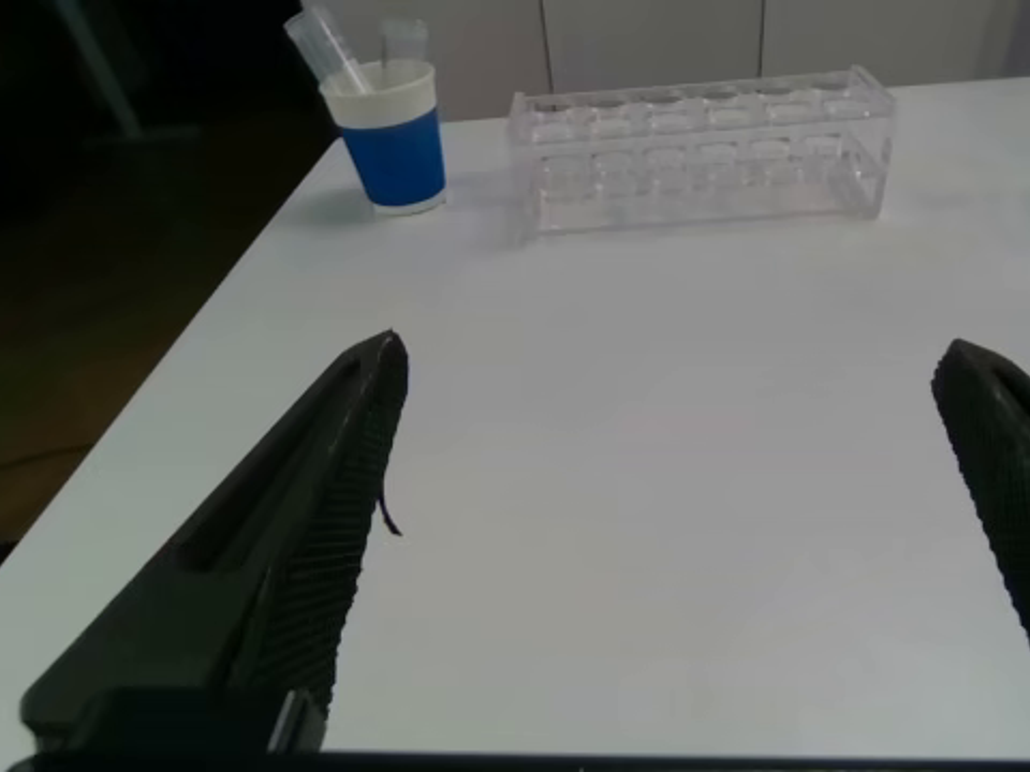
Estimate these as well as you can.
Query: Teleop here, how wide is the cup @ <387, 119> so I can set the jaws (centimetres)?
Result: 6
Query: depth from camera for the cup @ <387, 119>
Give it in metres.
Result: 0.46
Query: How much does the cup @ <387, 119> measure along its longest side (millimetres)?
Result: 108
